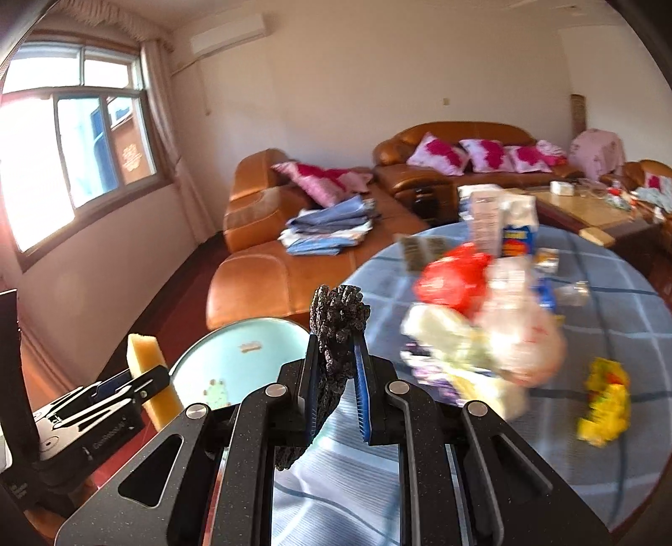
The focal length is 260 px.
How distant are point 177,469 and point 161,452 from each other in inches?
0.47

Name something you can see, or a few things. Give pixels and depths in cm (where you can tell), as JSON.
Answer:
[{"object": "brown sofa", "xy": [269, 269], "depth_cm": 102.0}, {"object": "red bag", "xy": [454, 276], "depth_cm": 22.0}, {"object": "dark knitted scrap", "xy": [338, 323], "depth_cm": 11.5}, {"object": "yellow wrapper", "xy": [605, 403]}, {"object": "checked blue bench", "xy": [588, 336]}]

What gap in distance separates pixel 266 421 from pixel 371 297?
0.973 ft

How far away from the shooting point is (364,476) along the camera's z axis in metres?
0.15

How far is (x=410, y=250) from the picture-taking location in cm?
42.8

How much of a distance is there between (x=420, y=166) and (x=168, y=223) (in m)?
2.29

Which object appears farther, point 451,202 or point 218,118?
point 218,118

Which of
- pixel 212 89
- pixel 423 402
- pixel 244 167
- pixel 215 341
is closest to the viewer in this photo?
pixel 423 402

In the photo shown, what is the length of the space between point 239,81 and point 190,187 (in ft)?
4.03

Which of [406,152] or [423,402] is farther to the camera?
[406,152]

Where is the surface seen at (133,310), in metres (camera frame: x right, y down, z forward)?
(-1.412, 0.244, 1.438)

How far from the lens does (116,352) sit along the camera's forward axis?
1158mm

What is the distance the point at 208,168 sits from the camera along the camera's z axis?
239.2 cm

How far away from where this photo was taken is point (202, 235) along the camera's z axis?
2.46 m

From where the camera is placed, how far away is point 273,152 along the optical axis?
1.68m

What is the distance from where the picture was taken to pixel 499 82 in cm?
194.5

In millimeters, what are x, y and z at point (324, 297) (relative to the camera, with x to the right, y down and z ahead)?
(-4, 10, 118)

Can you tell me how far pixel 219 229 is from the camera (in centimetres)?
273.7
